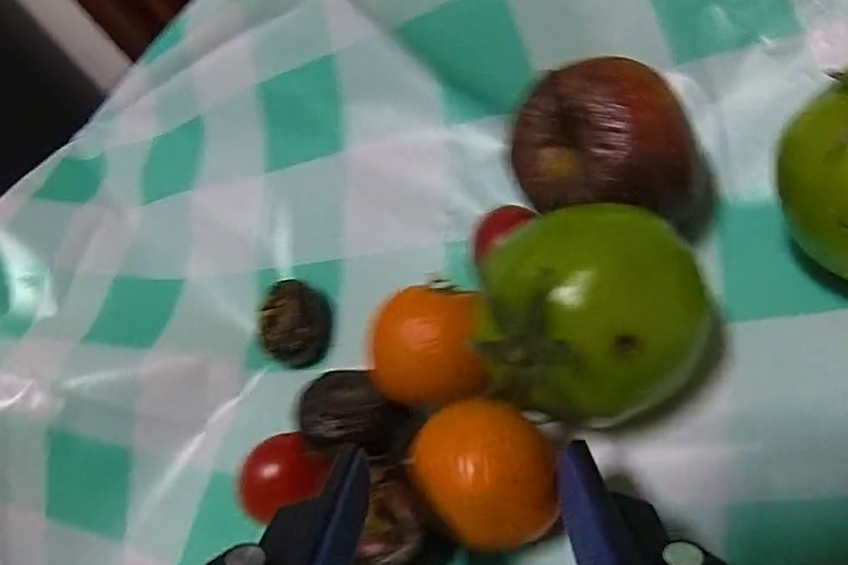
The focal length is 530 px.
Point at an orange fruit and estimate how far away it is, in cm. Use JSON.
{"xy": [479, 462], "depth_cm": 11.9}
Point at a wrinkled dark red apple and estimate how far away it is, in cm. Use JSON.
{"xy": [599, 132], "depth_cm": 14.0}
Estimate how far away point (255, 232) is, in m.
0.259
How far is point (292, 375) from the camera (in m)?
0.233
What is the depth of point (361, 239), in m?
0.232
